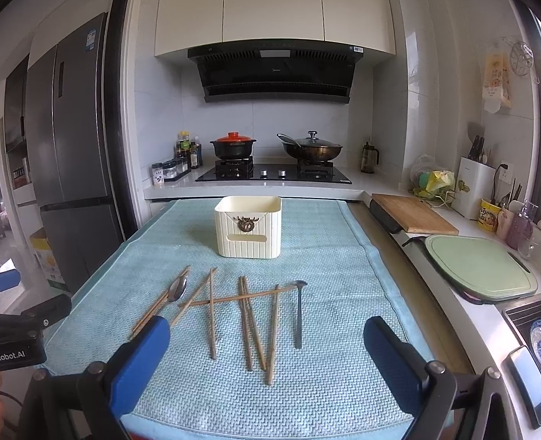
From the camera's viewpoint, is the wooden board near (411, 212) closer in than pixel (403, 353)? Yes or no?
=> no
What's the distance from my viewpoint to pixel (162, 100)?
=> 113.4 cm
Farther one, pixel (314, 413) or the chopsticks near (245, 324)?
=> the chopsticks near (245, 324)
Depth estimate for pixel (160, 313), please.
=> 40.3 cm
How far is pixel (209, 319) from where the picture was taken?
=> 38.8 cm
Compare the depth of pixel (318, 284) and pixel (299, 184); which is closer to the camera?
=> pixel (318, 284)
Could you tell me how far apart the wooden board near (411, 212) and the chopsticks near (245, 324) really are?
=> 64.8 cm
